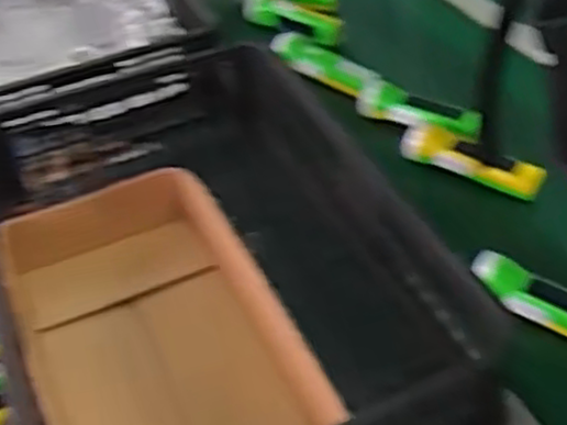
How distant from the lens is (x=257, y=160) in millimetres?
1054

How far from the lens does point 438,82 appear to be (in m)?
1.245

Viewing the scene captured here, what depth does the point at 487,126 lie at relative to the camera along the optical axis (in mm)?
1001

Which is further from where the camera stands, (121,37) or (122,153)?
(121,37)

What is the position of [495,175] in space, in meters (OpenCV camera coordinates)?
(0.266, -0.047, 1.004)

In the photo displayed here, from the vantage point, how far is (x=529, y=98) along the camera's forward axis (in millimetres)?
960

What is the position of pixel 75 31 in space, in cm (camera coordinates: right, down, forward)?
(-34.6, -30.3, 136.4)

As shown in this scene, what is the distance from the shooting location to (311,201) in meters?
1.003

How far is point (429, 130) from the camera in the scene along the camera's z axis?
1043 mm

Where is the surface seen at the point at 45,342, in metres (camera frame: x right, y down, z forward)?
(-0.250, 0.137, 0.868)

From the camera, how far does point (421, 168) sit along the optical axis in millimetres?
1059

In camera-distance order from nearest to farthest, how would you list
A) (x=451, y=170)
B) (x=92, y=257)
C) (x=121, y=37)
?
(x=92, y=257), (x=451, y=170), (x=121, y=37)

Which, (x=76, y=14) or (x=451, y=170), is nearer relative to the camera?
(x=451, y=170)

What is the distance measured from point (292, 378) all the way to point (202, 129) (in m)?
0.467

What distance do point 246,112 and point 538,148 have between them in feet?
1.226

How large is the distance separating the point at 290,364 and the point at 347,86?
539 mm

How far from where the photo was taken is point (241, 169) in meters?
1.062

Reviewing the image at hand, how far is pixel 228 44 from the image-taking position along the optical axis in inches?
41.80

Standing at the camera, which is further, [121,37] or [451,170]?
[121,37]

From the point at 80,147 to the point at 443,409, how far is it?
2.099 feet

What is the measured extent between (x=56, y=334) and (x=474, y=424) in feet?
1.455

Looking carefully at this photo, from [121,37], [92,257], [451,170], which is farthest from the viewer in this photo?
[121,37]

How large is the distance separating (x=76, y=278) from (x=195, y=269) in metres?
0.133
